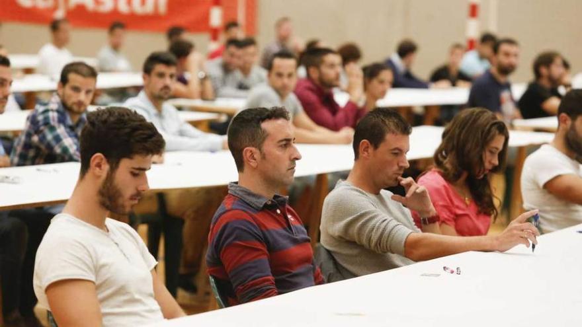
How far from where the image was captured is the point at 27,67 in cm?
1373

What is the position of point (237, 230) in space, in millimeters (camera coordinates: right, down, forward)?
(-129, 164, 3445)

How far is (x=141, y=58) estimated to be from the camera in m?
16.0

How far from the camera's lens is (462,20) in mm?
15891

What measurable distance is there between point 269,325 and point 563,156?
8.92ft

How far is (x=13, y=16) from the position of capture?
47.7 feet

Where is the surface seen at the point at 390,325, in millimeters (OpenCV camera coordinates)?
(199, 325, 2844)

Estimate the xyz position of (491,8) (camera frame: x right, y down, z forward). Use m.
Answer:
(2.20, -1.71, 15.61)

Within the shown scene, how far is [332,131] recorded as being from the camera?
8074 millimetres

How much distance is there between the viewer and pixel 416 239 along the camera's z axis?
3824 millimetres

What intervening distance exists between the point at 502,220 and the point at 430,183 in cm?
388

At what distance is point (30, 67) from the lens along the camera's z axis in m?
13.7

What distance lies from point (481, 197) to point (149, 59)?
265 cm

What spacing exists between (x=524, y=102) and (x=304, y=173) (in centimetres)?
448

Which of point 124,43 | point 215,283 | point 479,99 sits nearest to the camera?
point 215,283

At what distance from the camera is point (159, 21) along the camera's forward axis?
15704 mm

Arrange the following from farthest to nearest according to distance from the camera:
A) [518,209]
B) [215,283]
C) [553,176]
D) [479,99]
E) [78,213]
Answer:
[479,99] > [518,209] > [553,176] > [215,283] > [78,213]

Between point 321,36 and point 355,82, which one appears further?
point 321,36

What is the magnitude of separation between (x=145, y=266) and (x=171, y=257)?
2.79 meters

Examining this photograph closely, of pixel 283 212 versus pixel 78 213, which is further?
pixel 283 212

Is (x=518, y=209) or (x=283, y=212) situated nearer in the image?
(x=283, y=212)

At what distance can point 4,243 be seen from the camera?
506 cm

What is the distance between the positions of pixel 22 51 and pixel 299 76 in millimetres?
4950
